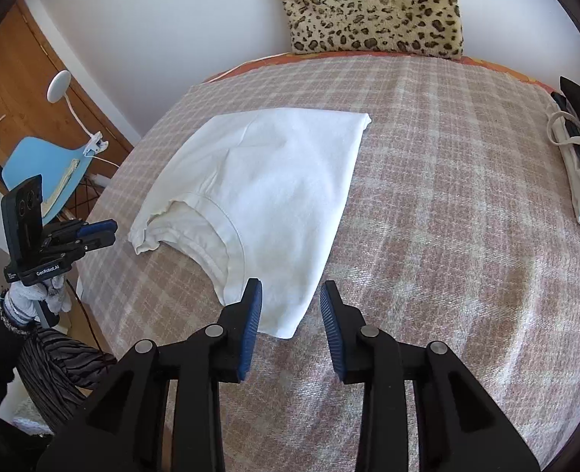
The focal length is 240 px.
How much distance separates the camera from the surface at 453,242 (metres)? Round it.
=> About 0.14 metres.
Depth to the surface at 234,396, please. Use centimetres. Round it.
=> About 15 centimetres.
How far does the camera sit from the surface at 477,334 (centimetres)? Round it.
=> About 11 centimetres.
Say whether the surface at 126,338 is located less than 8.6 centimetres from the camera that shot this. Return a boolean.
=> False
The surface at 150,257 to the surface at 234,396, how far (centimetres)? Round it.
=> About 19 centimetres.
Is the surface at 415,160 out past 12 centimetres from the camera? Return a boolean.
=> True
